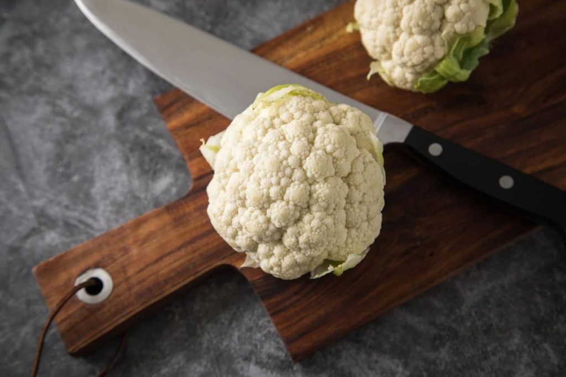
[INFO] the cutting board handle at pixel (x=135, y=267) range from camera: 23.4 inches
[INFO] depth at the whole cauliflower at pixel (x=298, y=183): 20.8 inches
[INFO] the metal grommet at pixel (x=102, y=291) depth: 23.4 inches
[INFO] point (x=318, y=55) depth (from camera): 24.4 inches
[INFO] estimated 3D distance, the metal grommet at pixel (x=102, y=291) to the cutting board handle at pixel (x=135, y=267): 1.1 inches
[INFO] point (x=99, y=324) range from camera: 23.3 inches
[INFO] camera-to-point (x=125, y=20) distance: 23.8 inches
